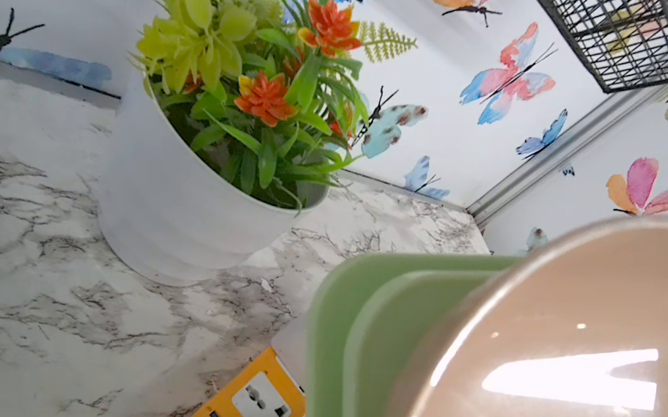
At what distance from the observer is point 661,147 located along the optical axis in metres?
0.734

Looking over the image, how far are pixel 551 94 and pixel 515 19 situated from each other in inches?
7.00

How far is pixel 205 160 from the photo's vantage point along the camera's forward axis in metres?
0.275

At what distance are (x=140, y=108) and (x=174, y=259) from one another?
3.43 inches

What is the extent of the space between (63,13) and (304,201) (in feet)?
0.737

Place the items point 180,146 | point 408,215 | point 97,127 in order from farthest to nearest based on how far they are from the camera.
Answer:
point 408,215 → point 97,127 → point 180,146

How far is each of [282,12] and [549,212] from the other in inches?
26.64

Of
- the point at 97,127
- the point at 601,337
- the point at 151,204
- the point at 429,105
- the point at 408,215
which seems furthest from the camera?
the point at 408,215

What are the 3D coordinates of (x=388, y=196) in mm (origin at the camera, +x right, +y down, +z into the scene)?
(74, -9, 660)

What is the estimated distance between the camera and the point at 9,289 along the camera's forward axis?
0.900ft

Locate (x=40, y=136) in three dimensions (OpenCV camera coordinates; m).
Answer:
(-0.193, -0.041, 0.349)

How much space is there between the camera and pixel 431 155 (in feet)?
2.326

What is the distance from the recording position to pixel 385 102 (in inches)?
22.94

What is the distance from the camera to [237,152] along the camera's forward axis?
272 mm

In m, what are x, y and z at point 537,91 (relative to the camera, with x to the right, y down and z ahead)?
(0.275, -0.141, 0.686)

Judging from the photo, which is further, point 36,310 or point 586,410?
point 36,310

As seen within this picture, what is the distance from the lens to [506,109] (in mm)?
691

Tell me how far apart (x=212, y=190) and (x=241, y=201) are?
1.6cm

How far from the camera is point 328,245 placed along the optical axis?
50.7 centimetres

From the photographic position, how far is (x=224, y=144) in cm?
27.9

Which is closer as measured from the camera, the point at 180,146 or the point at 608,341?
the point at 608,341

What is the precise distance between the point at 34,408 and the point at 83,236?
0.365 feet

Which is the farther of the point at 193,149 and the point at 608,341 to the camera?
the point at 193,149
